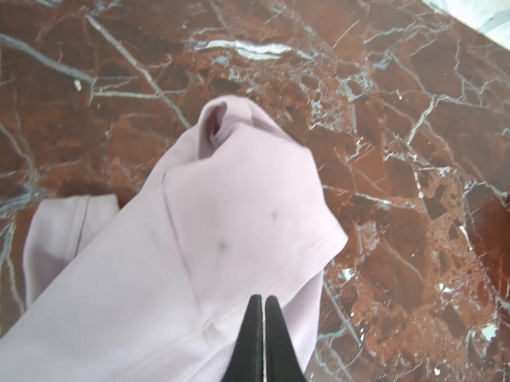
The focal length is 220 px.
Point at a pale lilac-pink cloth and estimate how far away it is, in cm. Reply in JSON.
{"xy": [174, 308], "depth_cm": 13.1}
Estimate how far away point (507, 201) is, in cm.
27.5
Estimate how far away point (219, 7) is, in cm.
23.0
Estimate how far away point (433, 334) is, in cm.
21.9
